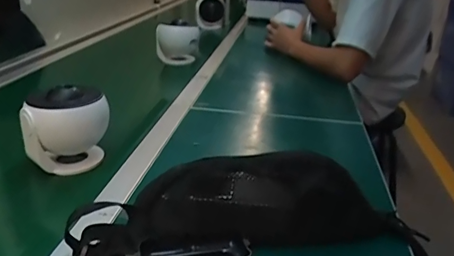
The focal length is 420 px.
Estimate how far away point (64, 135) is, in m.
0.57
